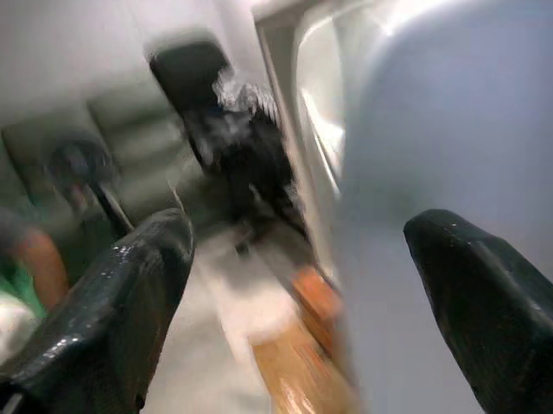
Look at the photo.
Input: From the camera, how far is the spot at column 503, row 305? Tell me briefly.
Output: Close to 63 millimeters.
Input: Please tell me the depth of the spot at column 27, row 232 as seen from the camera. Tell me briefly.
Output: Roughly 943 millimeters from the viewpoint.
Input: depth of the spot at column 459, row 289
Tell me briefly.
Output: Approximately 75 millimeters.
Input: How far does the camera sit from the spot at column 535, row 305? Tell me briefly.
Output: The depth is 59 millimeters.
Input: Tell me the distance between the camera and the spot at column 449, row 235. Tell me briefly.
Output: The spot at column 449, row 235 sits about 79 millimeters away.
